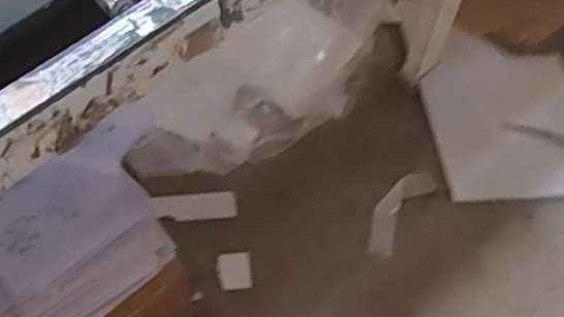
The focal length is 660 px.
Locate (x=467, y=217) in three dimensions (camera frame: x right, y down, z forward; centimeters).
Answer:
(39.7, 12.5, 149.7)

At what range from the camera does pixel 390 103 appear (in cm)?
159.7

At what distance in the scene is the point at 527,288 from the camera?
143.1 centimetres

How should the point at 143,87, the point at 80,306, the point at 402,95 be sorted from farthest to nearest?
the point at 402,95, the point at 80,306, the point at 143,87

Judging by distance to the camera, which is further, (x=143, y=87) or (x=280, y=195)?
(x=280, y=195)

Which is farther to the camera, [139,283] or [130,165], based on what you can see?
[130,165]

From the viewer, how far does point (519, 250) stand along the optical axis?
57.40 inches

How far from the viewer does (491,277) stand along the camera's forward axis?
1.444 m

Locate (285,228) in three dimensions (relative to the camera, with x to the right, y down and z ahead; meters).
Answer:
(0.005, 0.152, 1.463)

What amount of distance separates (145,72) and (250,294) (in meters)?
0.774

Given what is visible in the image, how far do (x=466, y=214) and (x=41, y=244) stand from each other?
91.7 cm

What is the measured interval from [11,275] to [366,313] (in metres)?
0.735

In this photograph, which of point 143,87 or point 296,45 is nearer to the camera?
point 143,87

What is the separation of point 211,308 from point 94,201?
0.472 m

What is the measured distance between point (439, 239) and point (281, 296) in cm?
36.2

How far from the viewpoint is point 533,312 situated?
1412 millimetres

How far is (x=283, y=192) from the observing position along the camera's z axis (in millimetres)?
1484

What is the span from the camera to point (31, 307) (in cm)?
97.1

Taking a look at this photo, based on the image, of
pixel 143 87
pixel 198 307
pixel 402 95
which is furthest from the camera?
pixel 402 95

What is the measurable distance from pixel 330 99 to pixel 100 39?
0.907m

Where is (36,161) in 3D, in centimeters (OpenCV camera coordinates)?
(-28.2, 0.4, 73.6)

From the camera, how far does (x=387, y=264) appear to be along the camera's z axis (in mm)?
1449

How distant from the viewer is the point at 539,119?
153.9 cm
